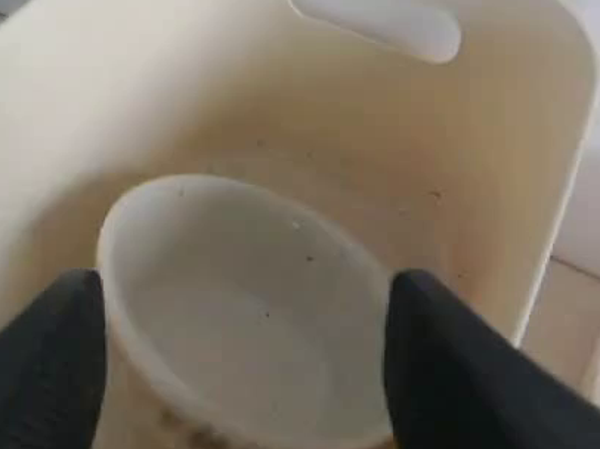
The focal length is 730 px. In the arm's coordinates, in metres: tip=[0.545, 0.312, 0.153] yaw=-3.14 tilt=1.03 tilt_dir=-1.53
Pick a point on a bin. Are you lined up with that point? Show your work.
Bin: pixel (216, 46)
Going straight down, the gripper lands: below the image
Gap right in the image ~ -0.020 m
Gap up in the image ~ 0.187 m
Image right, in the arm's axes = (cos(yaw), sin(yaw)) = (cos(-3.14), sin(-3.14)) = (-1.000, -0.002)
Image up, in the arm's axes = (-sin(yaw), cos(yaw)) = (0.002, -1.000)
Move = gap right * image right + gap up * image up = -0.020 * (-1.000, -0.002) + 0.187 * (0.002, -1.000) = (0.020, -0.187) m
Goal = tip + move = (0.545, 0.312) + (0.020, -0.187) = (0.565, 0.125) m
Distance to move = sqrt(0.020**2 + (-0.187)**2) = 0.188 m
Lined up (within 0.02 m)? 0.188 >= 0.02, so no
